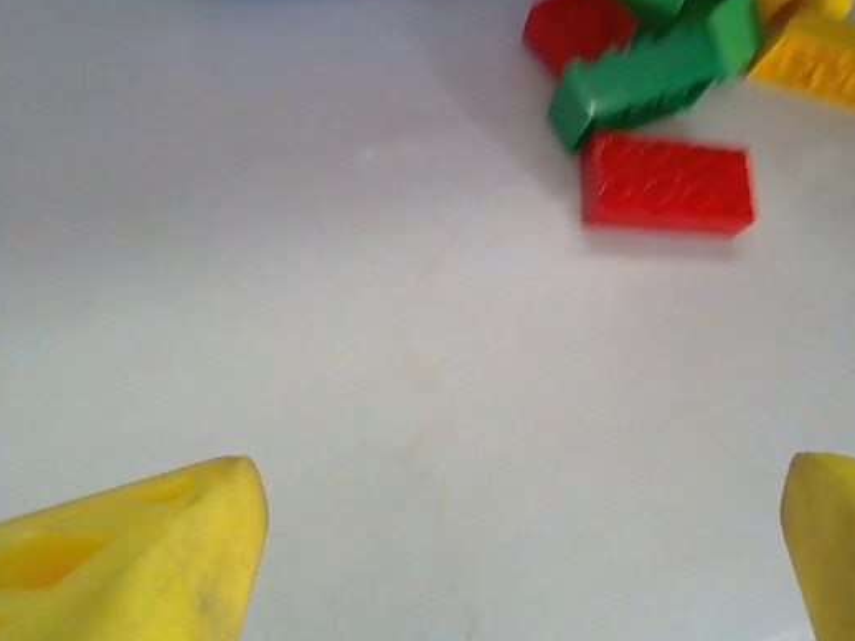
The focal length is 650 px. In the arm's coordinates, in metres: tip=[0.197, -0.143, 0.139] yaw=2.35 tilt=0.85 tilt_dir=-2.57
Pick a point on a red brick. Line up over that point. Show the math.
Red brick: pixel (667, 182)
Where the gripper would land: (435, 497)
Offset right in the image ~ 0.079 m
Offset up in the image ~ 0.109 m
Image right, in the arm's axes = (cos(yaw), sin(yaw)) = (cos(2.35), sin(2.35)) = (-0.703, 0.711)
Image up, in the arm's axes = (-sin(yaw), cos(yaw)) = (-0.711, -0.703)
Move = offset right * image right + offset up * image up = 0.079 * (-0.703, 0.711) + 0.109 * (-0.711, -0.703) = (-0.133, -0.020) m
Target = tip + move = (0.197, -0.143) + (-0.133, -0.020) = (0.064, -0.163) m
Length of the move = sqrt((-0.133)**2 + (-0.020)**2) = 0.134 m
Lined up before moving (within 0.02 m)? 0.134 >= 0.02, so no
